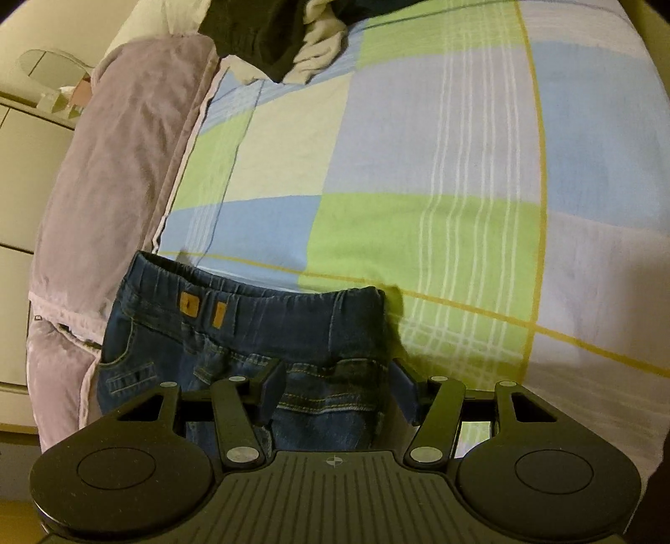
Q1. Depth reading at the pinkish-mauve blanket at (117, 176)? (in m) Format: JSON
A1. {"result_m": 0.445}

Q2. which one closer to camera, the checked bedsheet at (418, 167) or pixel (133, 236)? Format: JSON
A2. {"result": "checked bedsheet at (418, 167)"}

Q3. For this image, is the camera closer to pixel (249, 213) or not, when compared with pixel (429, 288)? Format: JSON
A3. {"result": false}

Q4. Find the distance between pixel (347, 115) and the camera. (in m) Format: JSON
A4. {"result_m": 0.249}

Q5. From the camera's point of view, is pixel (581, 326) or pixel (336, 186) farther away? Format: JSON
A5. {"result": "pixel (336, 186)"}

